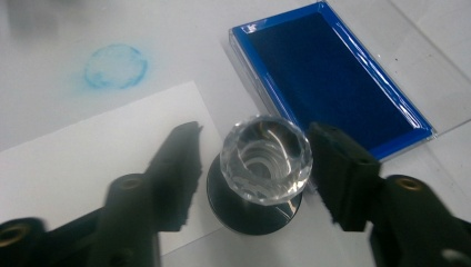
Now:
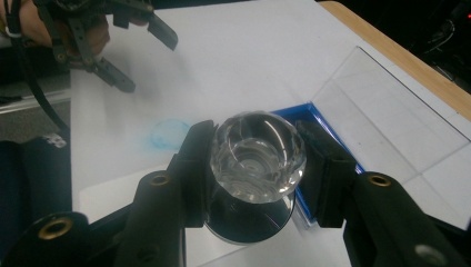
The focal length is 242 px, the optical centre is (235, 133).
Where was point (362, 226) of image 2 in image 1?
on the gripper
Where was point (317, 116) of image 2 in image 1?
[332, 21]
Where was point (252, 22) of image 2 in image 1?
out of view
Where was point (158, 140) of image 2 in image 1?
[95, 77]
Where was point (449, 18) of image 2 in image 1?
out of view
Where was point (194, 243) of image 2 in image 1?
hidden
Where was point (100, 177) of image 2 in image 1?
[11, 138]
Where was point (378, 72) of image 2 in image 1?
out of view
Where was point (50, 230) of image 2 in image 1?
on the gripper
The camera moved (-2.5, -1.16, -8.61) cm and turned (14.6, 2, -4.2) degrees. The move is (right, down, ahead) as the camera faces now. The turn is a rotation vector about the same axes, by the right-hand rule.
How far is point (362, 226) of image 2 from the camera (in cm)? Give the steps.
Same point in image 1: it moves with the camera, so can't triangulate
Estimated depth ≈ 6.4 cm
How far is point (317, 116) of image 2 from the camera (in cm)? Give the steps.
Same point in image 1: (332, 21)
Lens distortion: small
Without the rotation = (332, 21) rotated by (-14.6, -2, 4.2) degrees = (321, 96)
Parallax in y = 96 − 116 = -20 px
Pixels from centre = 96 − 133 = -37 px
Depth = (focal length × move down − pixels from centre × move ahead) ÷ parallax = (242 × (-1.16) − (-37) × (-8.61)) ÷ (-20) = (-280.72 − 318.57) ÷ (-20) = -599.29 ÷ (-20) = 30.0 cm
